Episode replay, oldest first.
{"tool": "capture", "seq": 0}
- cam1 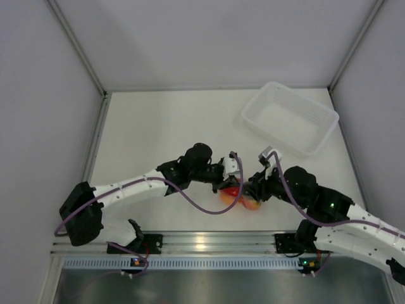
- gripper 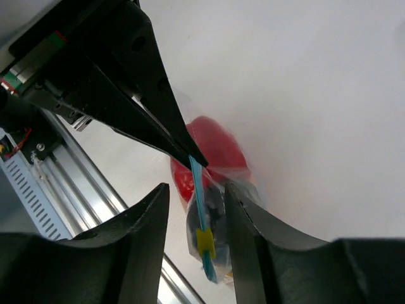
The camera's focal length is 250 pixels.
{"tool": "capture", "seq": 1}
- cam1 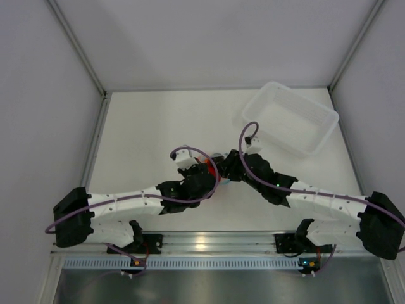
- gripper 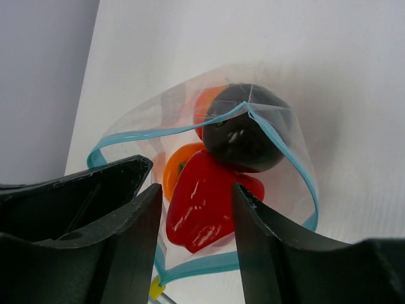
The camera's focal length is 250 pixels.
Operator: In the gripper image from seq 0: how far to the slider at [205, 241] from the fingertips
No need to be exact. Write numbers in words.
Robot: Three centimetres
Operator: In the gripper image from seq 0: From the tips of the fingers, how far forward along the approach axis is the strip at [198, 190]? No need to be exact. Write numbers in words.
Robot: One centimetre
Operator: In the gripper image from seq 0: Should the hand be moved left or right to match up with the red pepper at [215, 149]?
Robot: Right
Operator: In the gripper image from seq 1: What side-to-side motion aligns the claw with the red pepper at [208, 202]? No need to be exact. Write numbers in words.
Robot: Right by one centimetre
